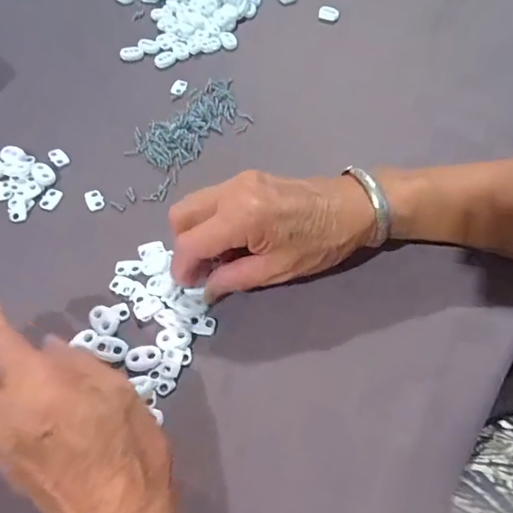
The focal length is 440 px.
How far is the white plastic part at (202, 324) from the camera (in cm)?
29.2
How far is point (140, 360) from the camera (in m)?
0.276
